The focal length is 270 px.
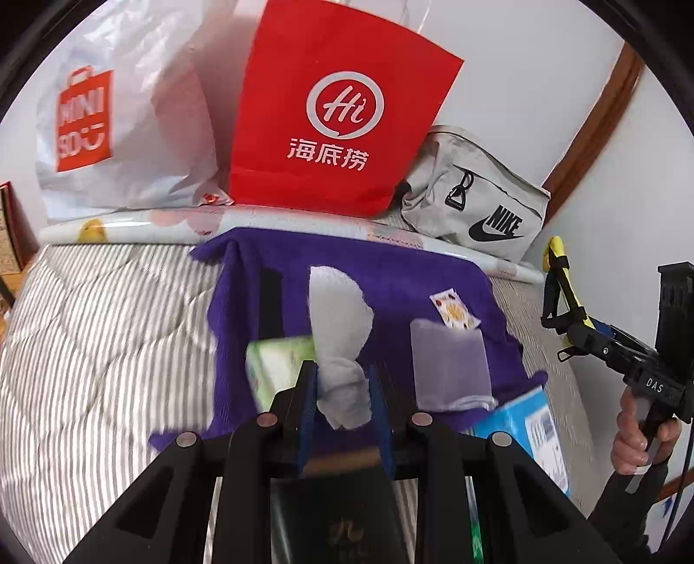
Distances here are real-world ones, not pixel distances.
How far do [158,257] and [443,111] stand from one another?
0.476 m

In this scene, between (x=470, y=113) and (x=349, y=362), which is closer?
(x=349, y=362)

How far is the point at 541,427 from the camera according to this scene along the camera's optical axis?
19.6cm

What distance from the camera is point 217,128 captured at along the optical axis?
242 millimetres

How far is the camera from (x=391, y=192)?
347 millimetres

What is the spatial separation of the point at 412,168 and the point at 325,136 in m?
0.156

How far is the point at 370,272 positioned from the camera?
0.303m

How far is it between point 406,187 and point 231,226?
26.3 centimetres

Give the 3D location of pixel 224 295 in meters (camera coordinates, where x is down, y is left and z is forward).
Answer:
(-0.005, 0.093, 0.196)

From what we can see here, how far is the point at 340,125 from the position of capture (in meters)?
0.249

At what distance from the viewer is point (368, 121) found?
25.0 cm

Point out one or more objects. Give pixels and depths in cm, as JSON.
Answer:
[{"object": "white rolled cloth", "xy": [342, 321], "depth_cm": 12.8}, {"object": "translucent pouch", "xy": [451, 369], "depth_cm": 25.5}, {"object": "purple towel", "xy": [390, 269], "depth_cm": 31.1}, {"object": "blue box", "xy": [525, 425], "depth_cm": 19.1}, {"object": "red paper bag", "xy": [342, 109], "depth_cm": 23.2}, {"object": "green tissue pack", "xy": [277, 369], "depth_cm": 18.2}]

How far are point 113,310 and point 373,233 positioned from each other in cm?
29.4

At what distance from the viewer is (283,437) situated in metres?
0.073

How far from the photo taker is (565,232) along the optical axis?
502 mm

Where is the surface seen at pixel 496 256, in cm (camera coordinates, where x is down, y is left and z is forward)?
(-8.2, -27.9, 42.2)

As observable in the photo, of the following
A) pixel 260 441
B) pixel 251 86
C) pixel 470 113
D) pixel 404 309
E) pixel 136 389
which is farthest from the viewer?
pixel 470 113

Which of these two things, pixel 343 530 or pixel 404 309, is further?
pixel 404 309
